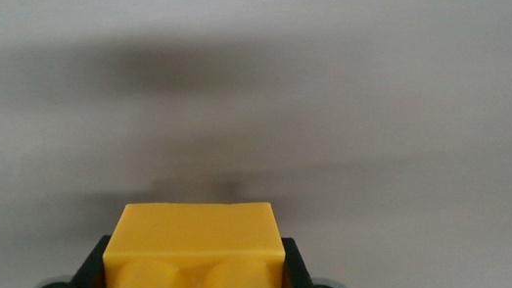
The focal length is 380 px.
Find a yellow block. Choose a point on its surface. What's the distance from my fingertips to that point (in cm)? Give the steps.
Where the fingertips would meet: pixel (198, 253), depth: about 16.4 cm
Yellow block: pixel (187, 266), depth: about 12.8 cm
Ahead = object depth - fingertip depth = 12.8 - 16.4 = -3.6 cm
Right of the fingertips: about -0.2 cm
Down from the fingertips: about -0.9 cm
Total distance = sqrt(ahead^2 + right^2 + down^2) = sqrt((-3.6)^2 + (-0.2)^2 + (-0.9)^2) = 3.7 cm
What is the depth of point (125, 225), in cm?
14.7
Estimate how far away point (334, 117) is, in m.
0.195
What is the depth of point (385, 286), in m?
0.229
